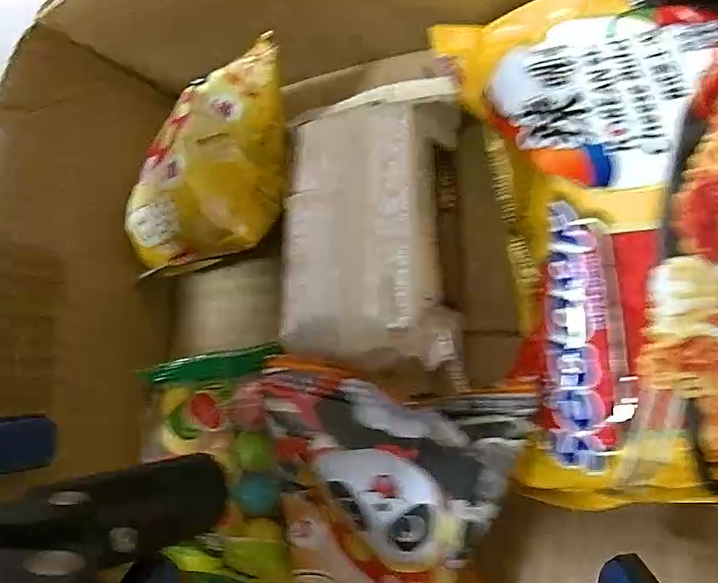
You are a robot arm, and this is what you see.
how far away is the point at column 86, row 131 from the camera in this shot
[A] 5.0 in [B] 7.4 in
B
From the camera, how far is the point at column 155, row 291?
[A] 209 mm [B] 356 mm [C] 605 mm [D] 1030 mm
A
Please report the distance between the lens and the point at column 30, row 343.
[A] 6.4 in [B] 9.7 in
A
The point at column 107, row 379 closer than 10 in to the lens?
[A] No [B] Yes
B
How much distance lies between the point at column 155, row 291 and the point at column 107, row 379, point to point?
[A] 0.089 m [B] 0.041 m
B
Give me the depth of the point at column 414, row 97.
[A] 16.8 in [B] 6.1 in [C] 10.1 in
B
